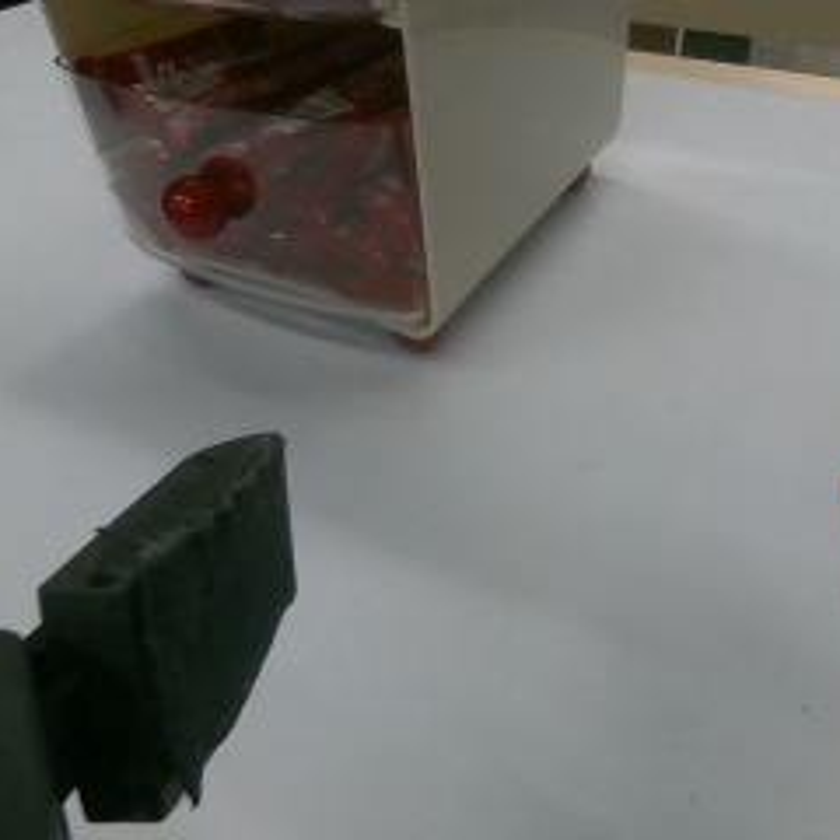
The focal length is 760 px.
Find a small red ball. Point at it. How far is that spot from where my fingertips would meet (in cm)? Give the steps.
Where the fingertips would meet: at (566, 464), depth ≈ 11.2 cm
Small red ball: at (194, 211), depth ≈ 20.1 cm
Ahead = object depth − fingertip depth = 20.1 − 11.2 = 8.9 cm
Right of the fingertips ≈ -9.2 cm
Down from the fingertips ≈ -6.2 cm
Total distance = √(ahead² + right² + down²) = √(8.9² + (-9.2)² + (-6.2)²) = 14.2 cm
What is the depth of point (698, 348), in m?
0.246
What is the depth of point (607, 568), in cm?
18.6
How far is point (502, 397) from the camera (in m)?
0.231
